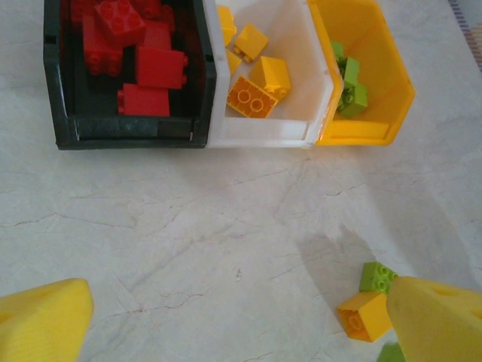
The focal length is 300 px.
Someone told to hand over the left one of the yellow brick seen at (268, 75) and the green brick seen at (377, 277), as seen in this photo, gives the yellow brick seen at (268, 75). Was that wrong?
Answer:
no
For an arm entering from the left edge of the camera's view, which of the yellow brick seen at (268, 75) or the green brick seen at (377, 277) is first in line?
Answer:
the yellow brick
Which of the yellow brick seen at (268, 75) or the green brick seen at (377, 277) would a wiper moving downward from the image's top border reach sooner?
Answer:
the yellow brick
